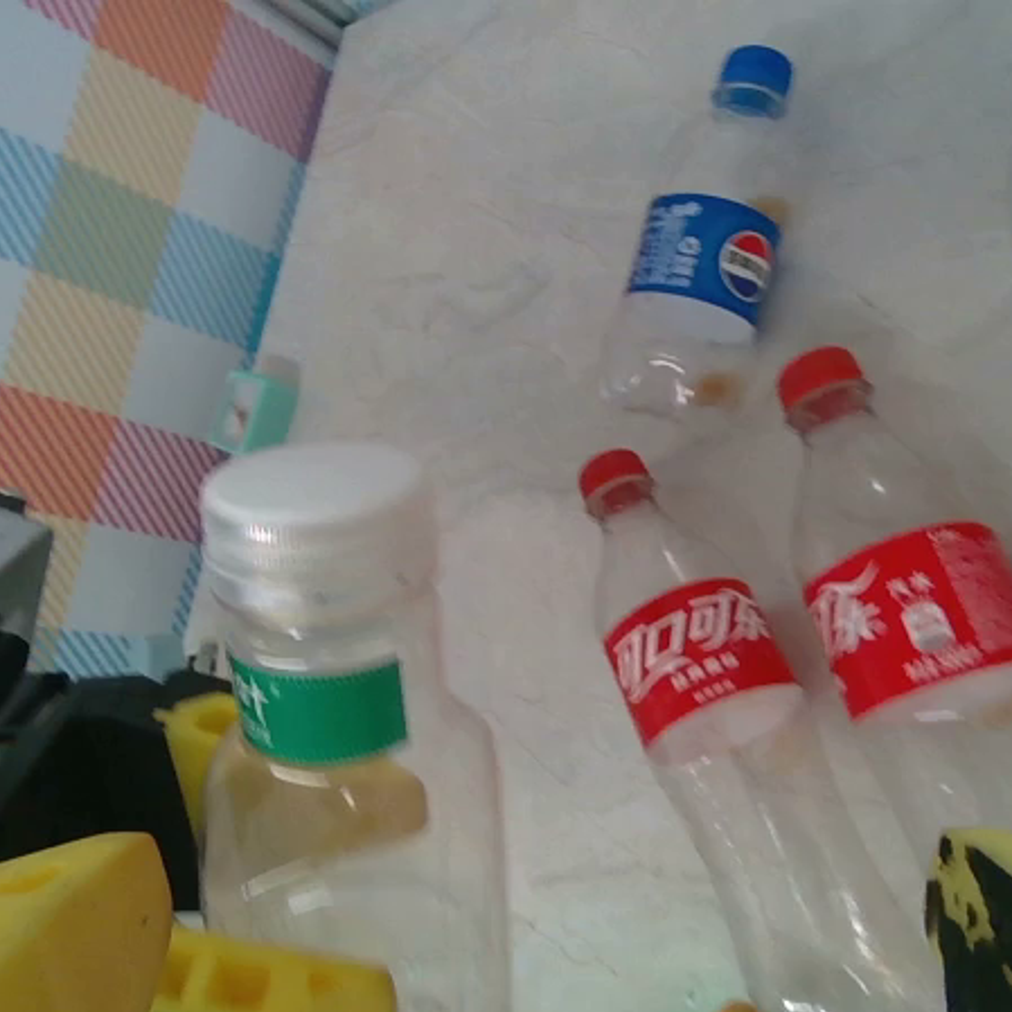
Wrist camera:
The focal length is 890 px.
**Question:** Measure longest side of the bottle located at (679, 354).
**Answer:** 15.5 cm, roughly.

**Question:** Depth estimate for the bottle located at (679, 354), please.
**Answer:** Roughly 39.8 cm from the viewpoint.

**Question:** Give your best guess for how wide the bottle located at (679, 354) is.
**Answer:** Roughly 5.4 cm.

